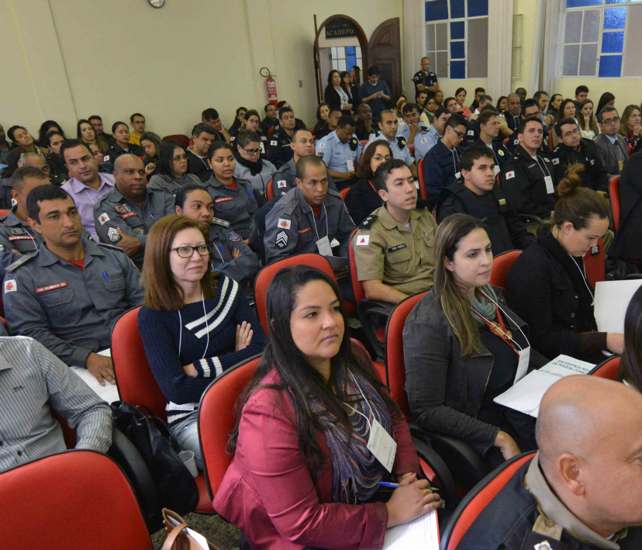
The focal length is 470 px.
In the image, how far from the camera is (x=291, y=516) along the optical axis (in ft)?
3.55

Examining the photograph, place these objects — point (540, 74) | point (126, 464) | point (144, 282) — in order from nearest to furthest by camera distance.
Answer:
1. point (126, 464)
2. point (144, 282)
3. point (540, 74)

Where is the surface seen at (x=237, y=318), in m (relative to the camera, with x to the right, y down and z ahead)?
(-0.33, 0.17, 1.87)

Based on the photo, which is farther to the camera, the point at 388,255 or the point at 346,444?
the point at 388,255

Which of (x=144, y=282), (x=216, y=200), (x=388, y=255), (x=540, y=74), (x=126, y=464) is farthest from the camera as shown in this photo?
(x=540, y=74)

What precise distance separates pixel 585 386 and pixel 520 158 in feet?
11.3

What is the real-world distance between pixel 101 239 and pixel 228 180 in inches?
40.3

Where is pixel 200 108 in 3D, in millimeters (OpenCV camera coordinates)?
(-2072, -2862, 8039)

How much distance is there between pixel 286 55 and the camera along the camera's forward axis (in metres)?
8.90

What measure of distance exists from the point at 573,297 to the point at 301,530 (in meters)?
1.52

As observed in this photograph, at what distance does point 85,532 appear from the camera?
1.08 m

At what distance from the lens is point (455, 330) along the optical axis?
60.7 inches

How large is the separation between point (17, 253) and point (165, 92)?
5681 millimetres

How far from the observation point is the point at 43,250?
85.1 inches

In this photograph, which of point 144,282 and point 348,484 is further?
point 144,282

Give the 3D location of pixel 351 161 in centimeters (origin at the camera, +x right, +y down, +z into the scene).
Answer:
(34, -128, 525)

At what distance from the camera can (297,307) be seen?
3.92ft

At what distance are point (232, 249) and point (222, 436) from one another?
1826 millimetres

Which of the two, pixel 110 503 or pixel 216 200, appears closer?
pixel 110 503

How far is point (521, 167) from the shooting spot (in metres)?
3.84

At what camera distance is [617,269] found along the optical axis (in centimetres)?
308

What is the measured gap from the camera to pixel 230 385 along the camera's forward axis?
4.35 feet

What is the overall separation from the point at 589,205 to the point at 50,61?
688 centimetres
